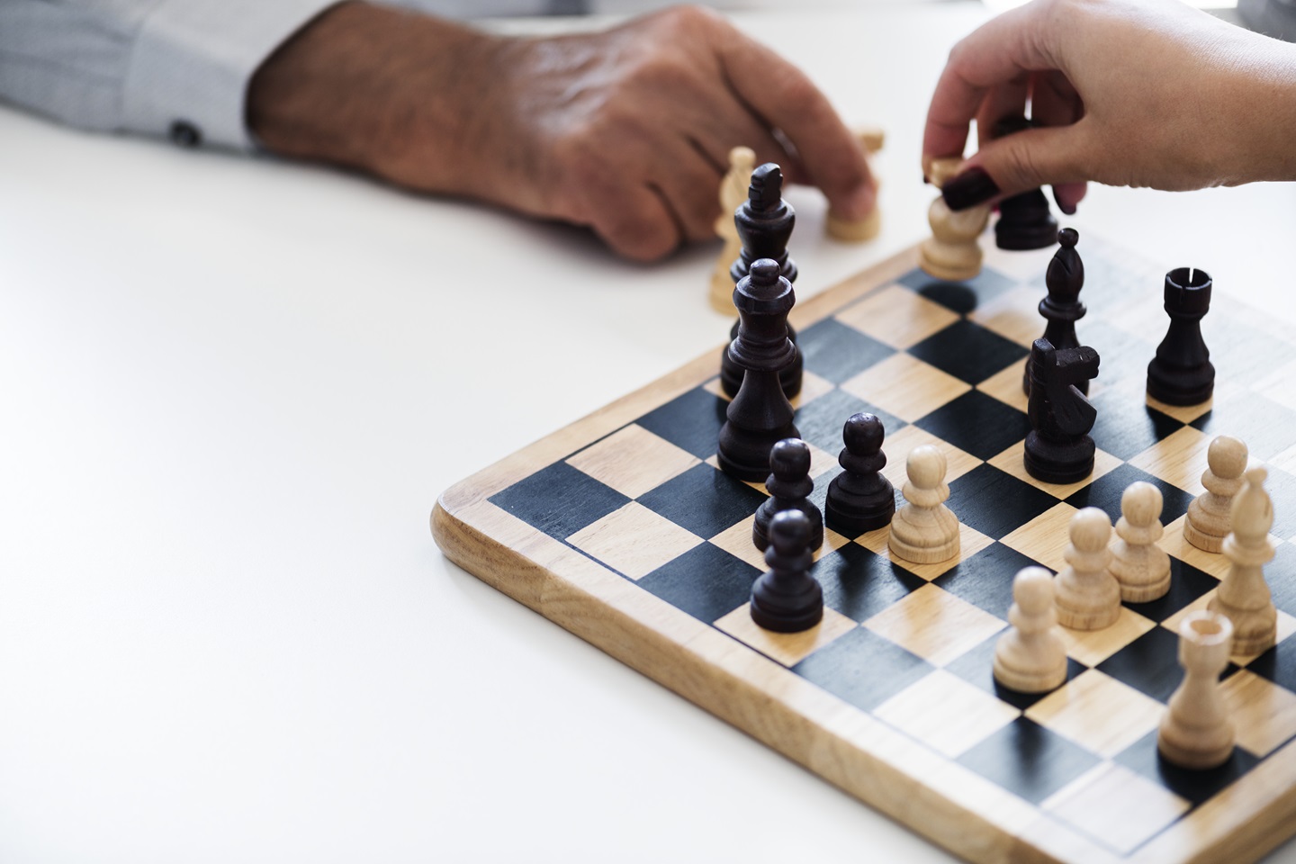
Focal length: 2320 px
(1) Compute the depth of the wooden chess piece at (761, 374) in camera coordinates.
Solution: Looks like 68.0 cm.
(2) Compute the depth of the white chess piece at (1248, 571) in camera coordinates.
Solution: Looks like 60.4 cm.
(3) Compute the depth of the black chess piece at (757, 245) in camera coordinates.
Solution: Looks like 70.3 cm.
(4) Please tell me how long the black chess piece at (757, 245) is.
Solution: Estimated 7.1 cm.
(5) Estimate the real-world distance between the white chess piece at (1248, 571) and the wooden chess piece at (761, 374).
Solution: I get 15.4 cm.
